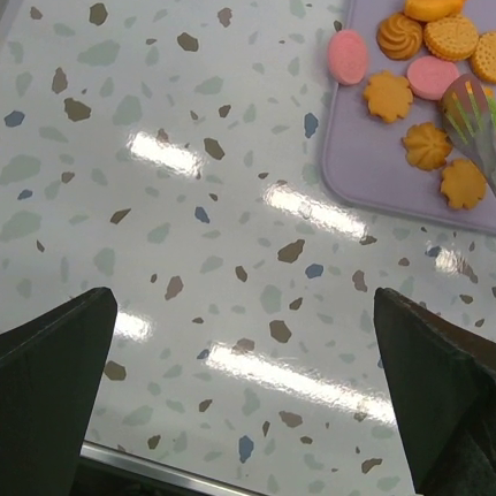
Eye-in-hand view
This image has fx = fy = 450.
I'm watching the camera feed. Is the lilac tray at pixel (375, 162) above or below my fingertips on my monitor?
In the 2D image, the lilac tray at pixel (375, 162) is above the fingertips.
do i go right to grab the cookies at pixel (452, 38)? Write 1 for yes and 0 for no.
1
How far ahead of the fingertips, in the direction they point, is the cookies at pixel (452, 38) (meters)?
Around 0.291m forward.
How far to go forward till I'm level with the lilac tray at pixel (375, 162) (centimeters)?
Around 21.6cm forward.
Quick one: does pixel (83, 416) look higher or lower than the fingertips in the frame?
In the frame, pixel (83, 416) appears lower than the fingertips.
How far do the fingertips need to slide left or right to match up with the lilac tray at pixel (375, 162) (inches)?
Probably 4.1in right.
